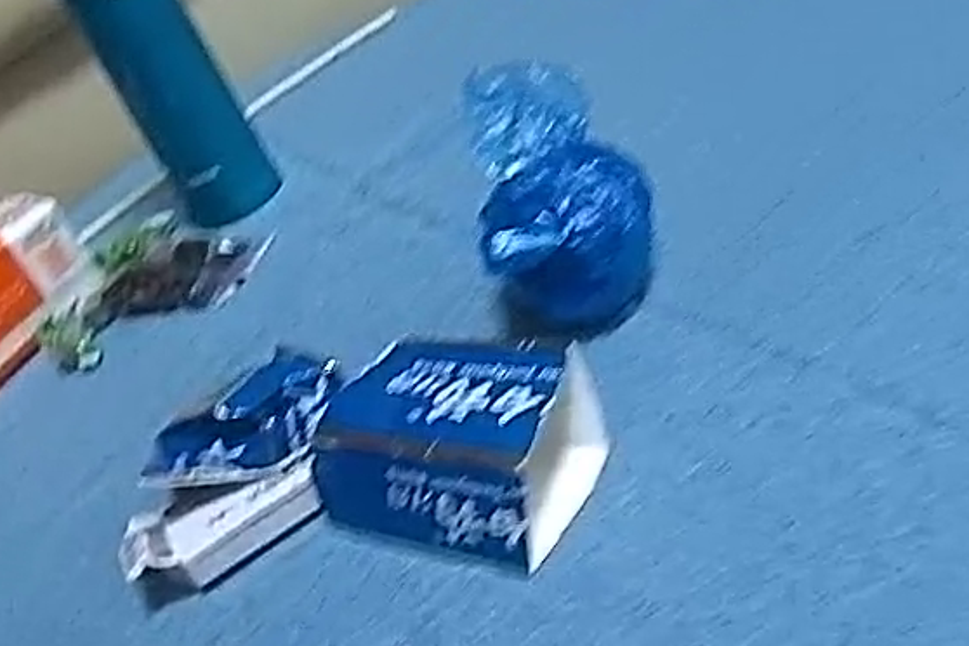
<question>How wide is the cardboard box at column 476, row 450 from the gripper's point of view? I need it in m. Roughly is fine. Just the number.</question>
<answer>0.09</answer>
<question>Guess how far the cardboard box at column 476, row 450 is from the lens. I need it in m. Roughly is fine. Just the number.</question>
<answer>0.32</answer>
